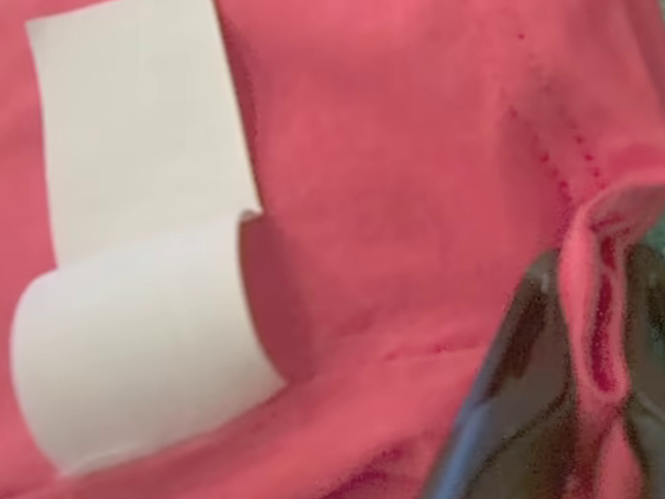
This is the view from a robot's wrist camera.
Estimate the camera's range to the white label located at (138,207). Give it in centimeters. 11.4 cm.
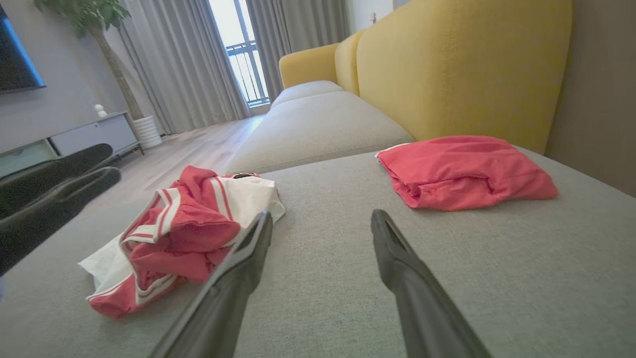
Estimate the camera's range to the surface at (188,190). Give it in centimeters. 26.7 cm.
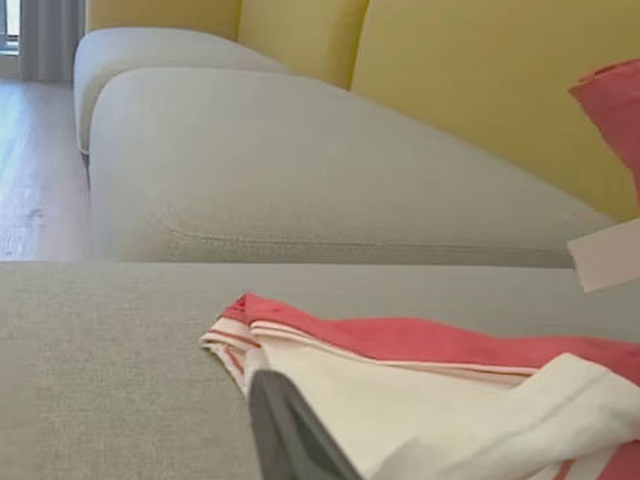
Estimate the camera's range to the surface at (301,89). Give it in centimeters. 142.2 cm.
